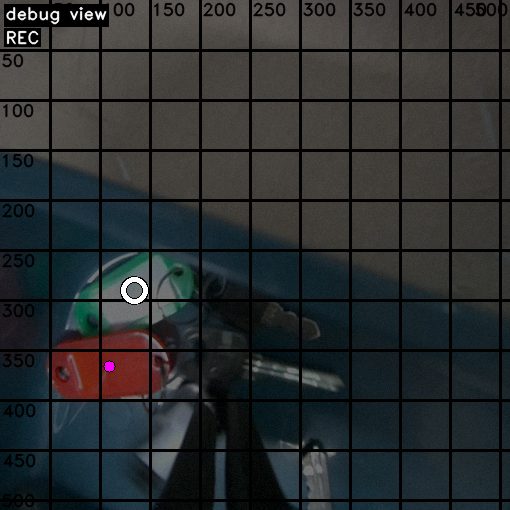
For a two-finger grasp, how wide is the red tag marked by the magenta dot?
0.9 in.

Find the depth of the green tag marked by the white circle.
3.9 in.

